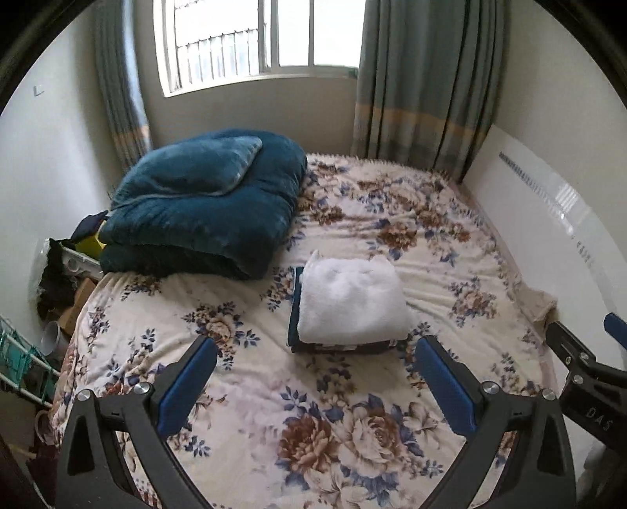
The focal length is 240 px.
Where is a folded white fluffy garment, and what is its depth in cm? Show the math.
Location: (351, 300)
Edges: (300, 297), (406, 302)
Size in the image = √((406 − 300)² + (302 − 297)²) = 106 px
True size ≈ 30.5 cm
Distance = focal length × true size ÷ size in the image = 240 × 30.5 ÷ 106 = 69.1 cm
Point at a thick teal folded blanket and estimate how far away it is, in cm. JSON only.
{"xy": [204, 208], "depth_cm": 80.7}
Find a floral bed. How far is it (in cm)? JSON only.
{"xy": [321, 427], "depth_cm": 56.6}
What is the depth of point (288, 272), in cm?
92.2
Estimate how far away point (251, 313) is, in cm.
80.3
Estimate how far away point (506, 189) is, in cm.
104.8
